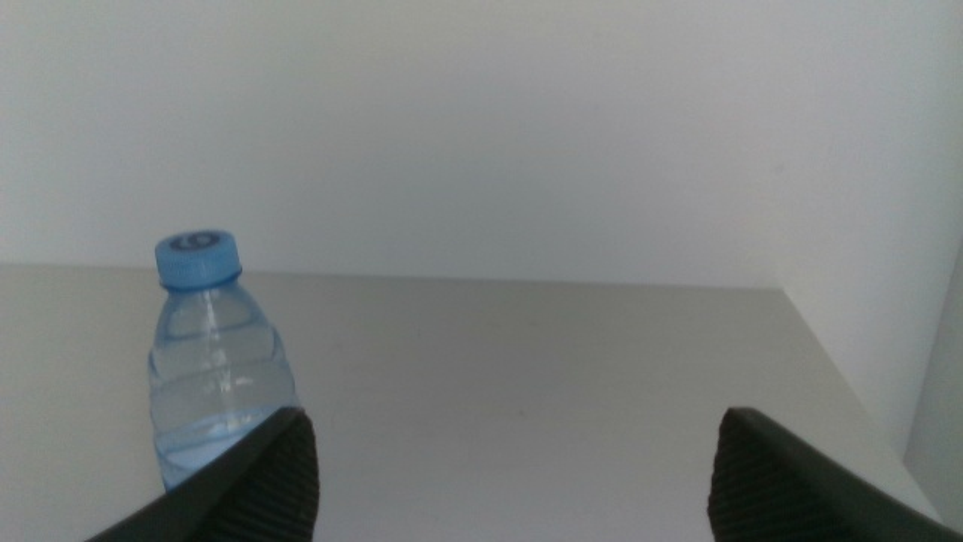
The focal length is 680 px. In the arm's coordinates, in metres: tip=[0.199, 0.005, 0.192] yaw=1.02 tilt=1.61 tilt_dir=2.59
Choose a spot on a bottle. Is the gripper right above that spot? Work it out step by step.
Bottle: at (215, 369)
Spot straight below the gripper: below the image
Error right in the image ≈ -0.124 m
Error up in the image ≈ 0.163 m
Image right, in the arm's axes = (cos(yaw), sin(yaw)) = (cos(1.02), sin(1.02)) = (0.523, 0.852)
Image up, in the arm's axes = (-sin(yaw), cos(yaw)) = (-0.852, 0.523)
Move = error right × image right + error up × image up = -0.124 × (0.523, 0.852) + 0.163 × (-0.852, 0.523) = (-0.204, -0.020) m
Target = tip + move = (0.199, 0.005) + (-0.204, -0.020) = (-0.005, -0.015) m
Length of the move = √((-0.204)² + (-0.020)²) = 0.205 m
Lined up (within 0.02 m)? 0.205 ≥ 0.02, so no
